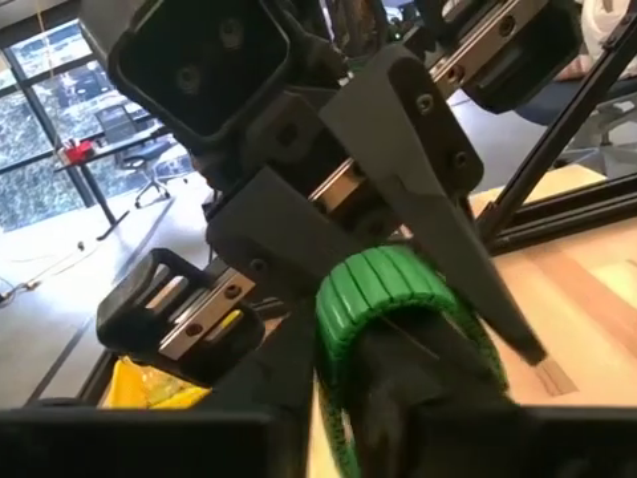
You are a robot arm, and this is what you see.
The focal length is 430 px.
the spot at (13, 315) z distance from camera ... 3.197 metres
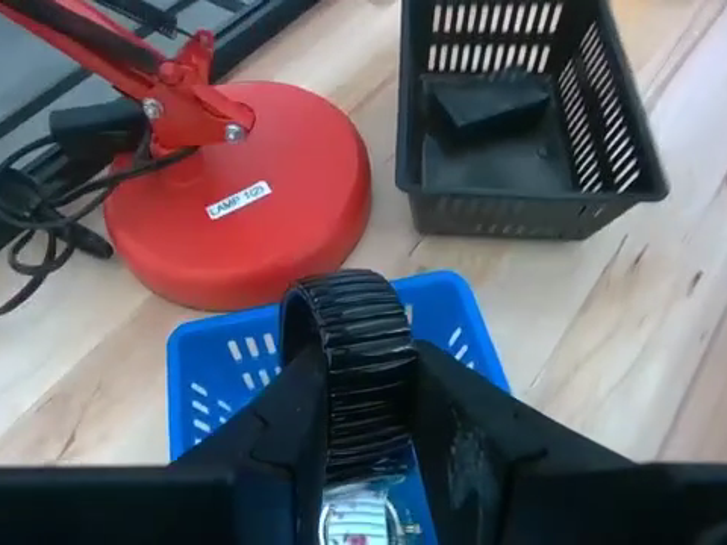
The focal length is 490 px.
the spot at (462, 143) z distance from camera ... 0.294 metres
